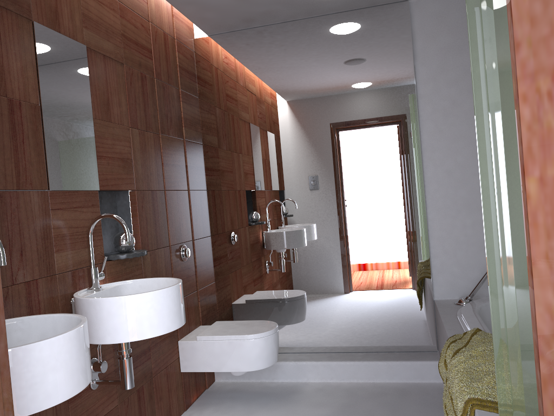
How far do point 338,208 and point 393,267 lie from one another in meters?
0.51

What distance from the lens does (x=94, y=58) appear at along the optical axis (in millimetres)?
2171

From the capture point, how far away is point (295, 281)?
10.5 ft

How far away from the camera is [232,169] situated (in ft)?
10.7

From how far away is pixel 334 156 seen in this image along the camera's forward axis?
122 inches

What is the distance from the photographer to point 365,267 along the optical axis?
3.08m

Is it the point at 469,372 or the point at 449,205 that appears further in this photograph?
the point at 449,205

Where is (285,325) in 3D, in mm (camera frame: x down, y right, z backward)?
(787, 56, -3223)

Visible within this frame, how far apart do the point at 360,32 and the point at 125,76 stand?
4.92 feet

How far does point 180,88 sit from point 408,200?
1596mm

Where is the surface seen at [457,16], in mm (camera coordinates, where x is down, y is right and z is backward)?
(-1164, 1098, -2920)

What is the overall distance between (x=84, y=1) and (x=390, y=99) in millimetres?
1811

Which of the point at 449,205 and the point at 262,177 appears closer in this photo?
the point at 449,205

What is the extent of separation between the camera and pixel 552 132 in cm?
36

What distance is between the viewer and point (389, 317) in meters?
3.06

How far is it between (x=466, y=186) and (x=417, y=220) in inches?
14.1

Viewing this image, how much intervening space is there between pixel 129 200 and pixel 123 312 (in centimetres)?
86

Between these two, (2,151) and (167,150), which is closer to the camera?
(2,151)

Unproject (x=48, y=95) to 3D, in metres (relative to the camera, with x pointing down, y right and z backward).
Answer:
(-0.43, -0.88, -1.84)

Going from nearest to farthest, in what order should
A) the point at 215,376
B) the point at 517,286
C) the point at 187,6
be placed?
the point at 517,286, the point at 187,6, the point at 215,376

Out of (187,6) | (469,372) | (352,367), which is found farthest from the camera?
(352,367)

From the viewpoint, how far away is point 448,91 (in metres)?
2.95

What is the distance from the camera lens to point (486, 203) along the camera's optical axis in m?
1.25
